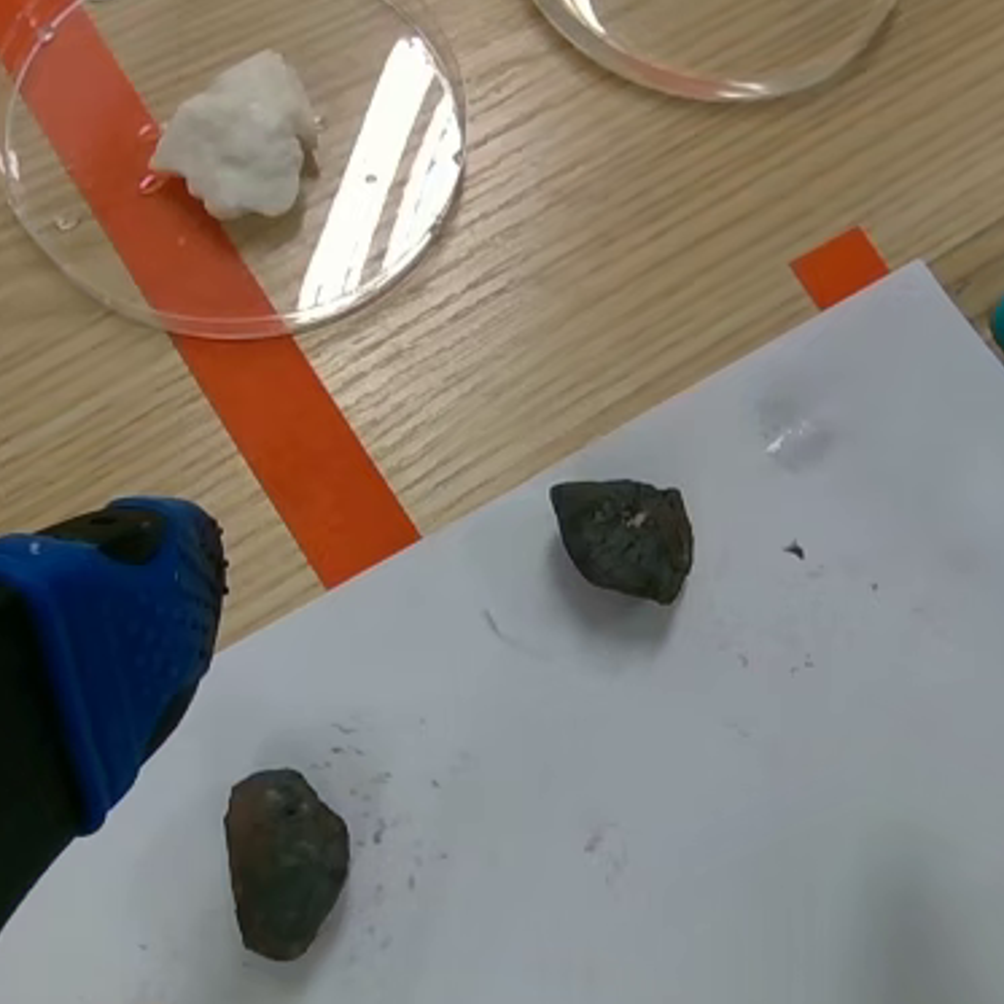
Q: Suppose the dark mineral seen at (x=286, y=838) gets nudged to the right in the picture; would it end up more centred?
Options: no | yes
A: yes
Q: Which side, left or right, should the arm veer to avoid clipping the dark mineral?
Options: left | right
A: right
